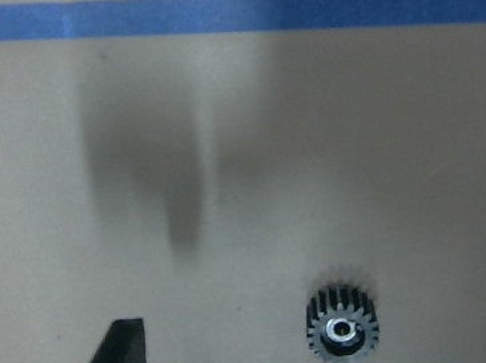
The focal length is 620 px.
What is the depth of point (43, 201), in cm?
18.2
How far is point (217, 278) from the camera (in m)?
0.188
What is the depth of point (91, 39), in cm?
16.9
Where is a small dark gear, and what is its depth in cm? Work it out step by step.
Location: (344, 329)
Opposite edges: (342, 285), (342, 361)
Size in the image = 361 - 285 = 76 px
True size ~ 2.3 cm
Distance = focal length * true size / size in the image = 620 * 2.3 / 76 = 18.8 cm
